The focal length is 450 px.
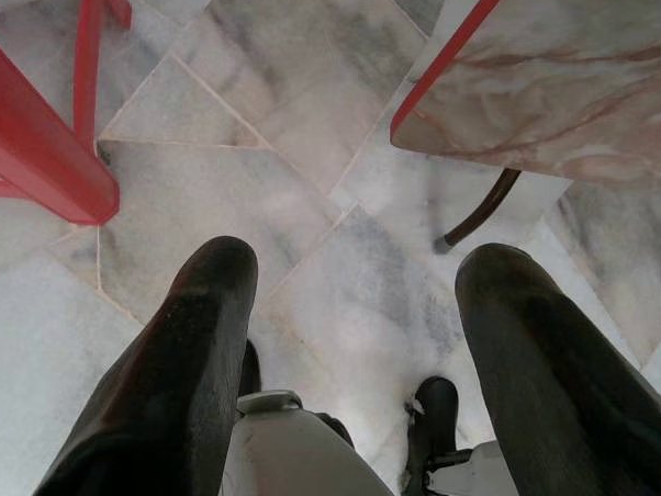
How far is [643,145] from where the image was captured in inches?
16.19

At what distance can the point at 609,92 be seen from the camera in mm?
332

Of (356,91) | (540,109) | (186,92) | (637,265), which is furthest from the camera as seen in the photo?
(637,265)

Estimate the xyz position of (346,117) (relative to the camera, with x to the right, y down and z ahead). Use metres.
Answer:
(0.025, -0.205, 0.716)

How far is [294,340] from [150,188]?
0.30 meters

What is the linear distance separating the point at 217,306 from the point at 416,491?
0.64 m

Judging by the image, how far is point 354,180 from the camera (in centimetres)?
70.4

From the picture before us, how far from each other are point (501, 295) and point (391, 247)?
62.2 cm

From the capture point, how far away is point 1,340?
572mm

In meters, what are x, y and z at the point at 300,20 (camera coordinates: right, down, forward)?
(-0.049, -0.366, 0.722)

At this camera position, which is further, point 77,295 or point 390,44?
point 390,44

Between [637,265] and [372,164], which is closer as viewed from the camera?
[372,164]

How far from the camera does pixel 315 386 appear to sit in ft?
2.12

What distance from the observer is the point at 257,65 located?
0.70 meters

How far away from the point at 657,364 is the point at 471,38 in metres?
0.77

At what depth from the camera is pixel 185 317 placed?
67mm

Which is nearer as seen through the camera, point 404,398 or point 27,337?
point 27,337

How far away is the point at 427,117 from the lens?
0.39m

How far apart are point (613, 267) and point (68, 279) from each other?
2.866 feet

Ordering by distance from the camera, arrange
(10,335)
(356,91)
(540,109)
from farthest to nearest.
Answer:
(356,91) > (10,335) > (540,109)

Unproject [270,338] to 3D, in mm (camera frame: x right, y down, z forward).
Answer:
(-86, 131, 644)

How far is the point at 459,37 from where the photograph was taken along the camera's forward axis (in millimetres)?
303

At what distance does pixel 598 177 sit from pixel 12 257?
28.52 inches
